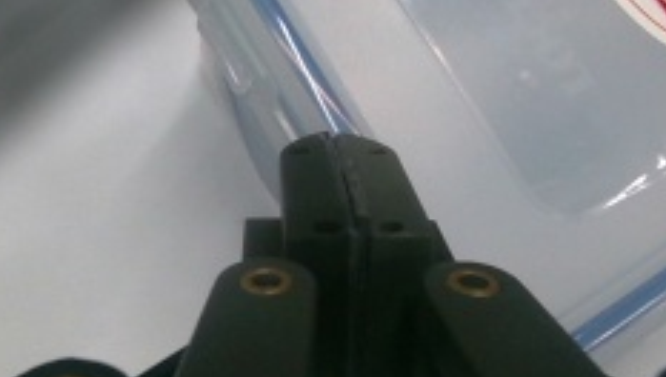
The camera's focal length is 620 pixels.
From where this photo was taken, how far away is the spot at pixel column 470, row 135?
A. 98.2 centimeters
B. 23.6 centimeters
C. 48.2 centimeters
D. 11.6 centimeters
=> D
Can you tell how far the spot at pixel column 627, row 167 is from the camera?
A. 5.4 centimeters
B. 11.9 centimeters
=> B
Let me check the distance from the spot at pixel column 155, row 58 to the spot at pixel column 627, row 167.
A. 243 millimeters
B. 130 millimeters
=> B
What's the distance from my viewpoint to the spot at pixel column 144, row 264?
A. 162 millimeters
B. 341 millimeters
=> A
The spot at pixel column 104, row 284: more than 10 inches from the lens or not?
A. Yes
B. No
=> B
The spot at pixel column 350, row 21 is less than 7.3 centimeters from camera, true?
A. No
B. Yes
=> A
